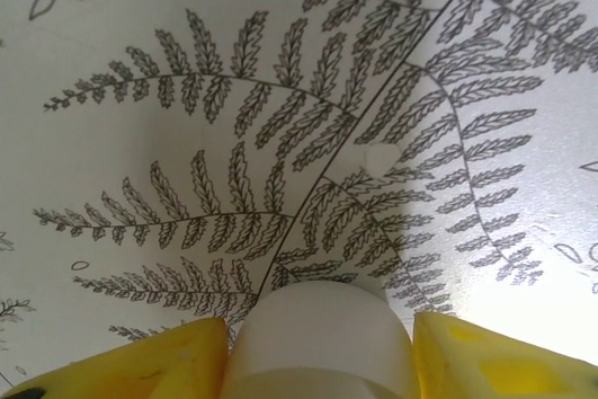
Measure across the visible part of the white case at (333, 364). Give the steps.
True span ~ 3.3 cm
Endpoints: (230, 364), (412, 364)
Apparent span = 412 - 230 = 182 px
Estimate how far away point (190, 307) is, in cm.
10.5
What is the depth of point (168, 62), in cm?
7.2
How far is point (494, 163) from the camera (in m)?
0.07
